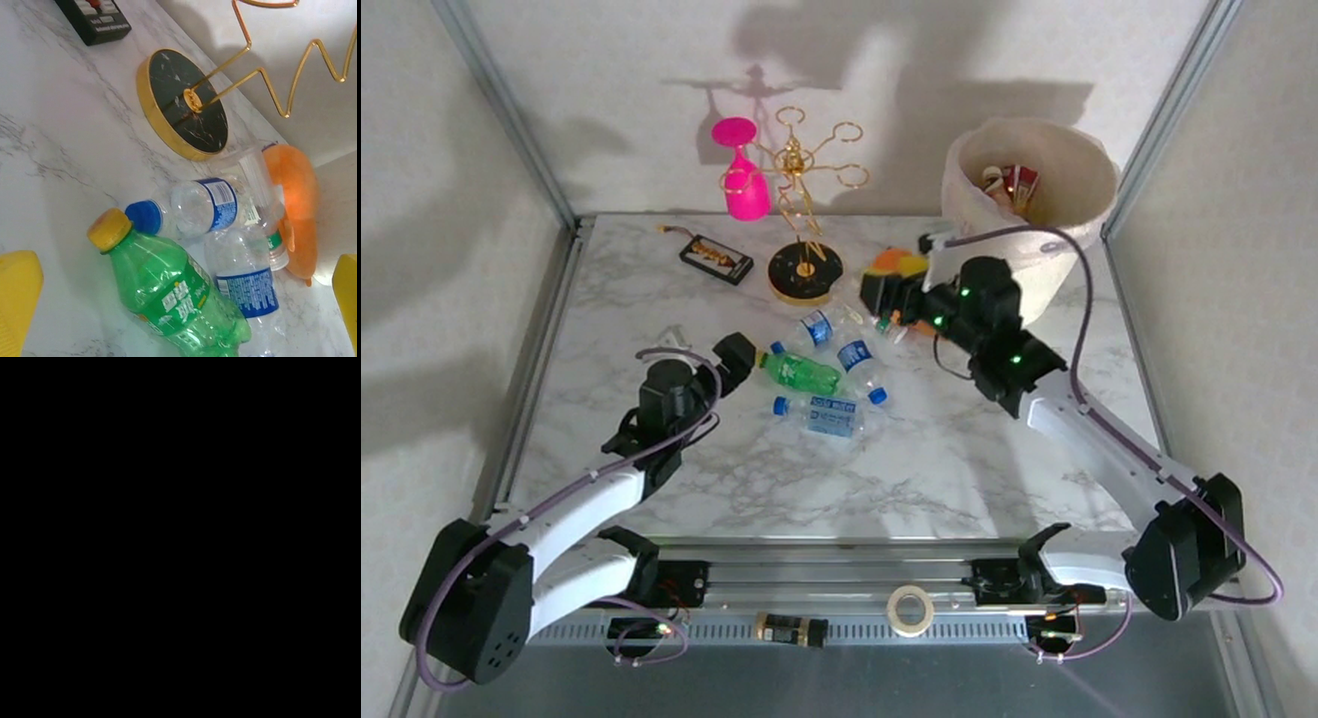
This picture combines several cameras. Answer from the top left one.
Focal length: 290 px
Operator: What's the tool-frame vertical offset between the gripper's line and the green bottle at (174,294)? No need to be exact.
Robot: Down: 10cm.
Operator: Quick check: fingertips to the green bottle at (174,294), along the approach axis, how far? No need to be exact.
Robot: About 7cm.
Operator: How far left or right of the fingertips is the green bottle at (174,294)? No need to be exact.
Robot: Left: 1cm.
